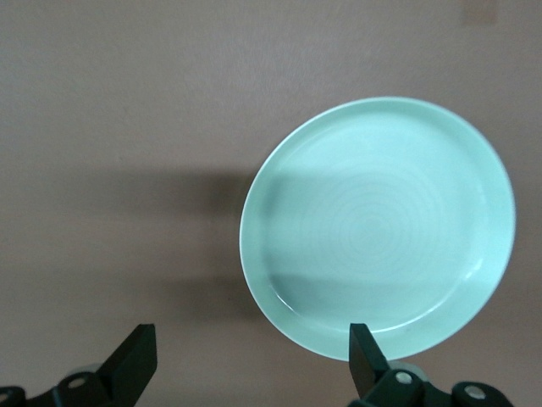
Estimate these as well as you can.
### to get to the green plate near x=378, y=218, which way does the gripper go and how far on each axis
Reply in plain English.
86 millimeters right, 48 millimeters up and 76 millimeters forward to reach the green plate.

